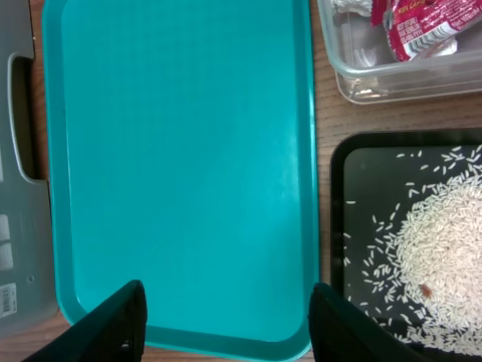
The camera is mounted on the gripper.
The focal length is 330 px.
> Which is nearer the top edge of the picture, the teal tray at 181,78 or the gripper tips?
The teal tray at 181,78.
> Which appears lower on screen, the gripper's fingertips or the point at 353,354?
The point at 353,354.
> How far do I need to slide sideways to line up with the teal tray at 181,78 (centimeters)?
4.8 cm left.
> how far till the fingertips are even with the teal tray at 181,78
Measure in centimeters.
About 27.6 cm.
